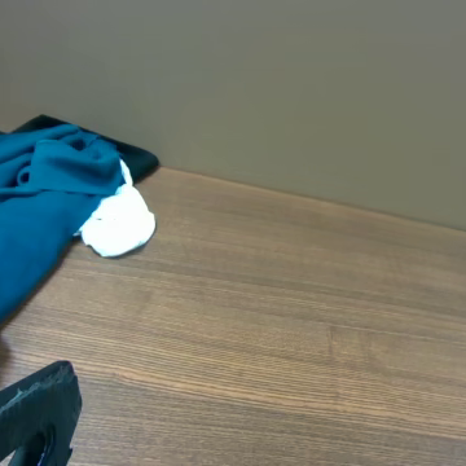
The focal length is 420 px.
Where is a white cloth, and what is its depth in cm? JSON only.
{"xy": [119, 227], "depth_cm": 42.4}
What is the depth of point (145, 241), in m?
0.43
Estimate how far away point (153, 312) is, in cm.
35.0
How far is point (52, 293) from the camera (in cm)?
34.2
